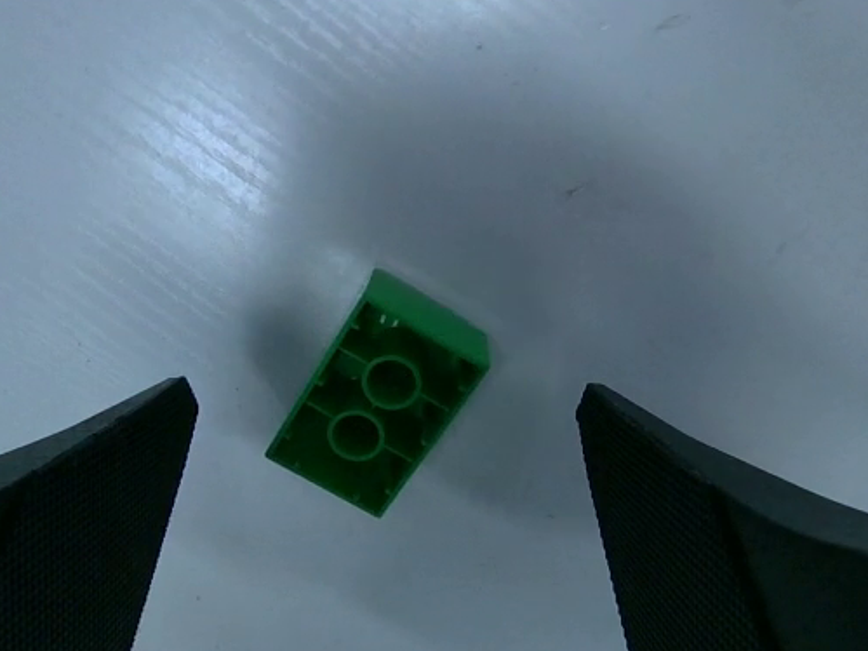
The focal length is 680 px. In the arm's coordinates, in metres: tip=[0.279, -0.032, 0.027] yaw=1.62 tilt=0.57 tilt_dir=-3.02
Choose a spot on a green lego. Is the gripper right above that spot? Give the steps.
Green lego: pixel (406, 361)
Spot straight below the gripper: (382, 393)
Error right in the image ≈ 0.005 m
Error up in the image ≈ 0.009 m
Image right, in the arm's axes = (cos(yaw), sin(yaw)) = (cos(1.62), sin(1.62)) = (-0.049, 0.999)
Image up, in the arm's axes = (-sin(yaw), cos(yaw)) = (-0.999, -0.049)
Move = error right × image right + error up × image up = 0.005 × (-0.049, 0.999) + 0.009 × (-0.999, -0.049) = (-0.009, 0.005) m
Target = tip + move = (0.279, -0.032) + (-0.009, 0.005) = (0.270, -0.027) m
Length of the move = √((-0.009)² + 0.005²) = 0.010 m
Lined up (within 0.02 m)? 0.010 < 0.02, so yes
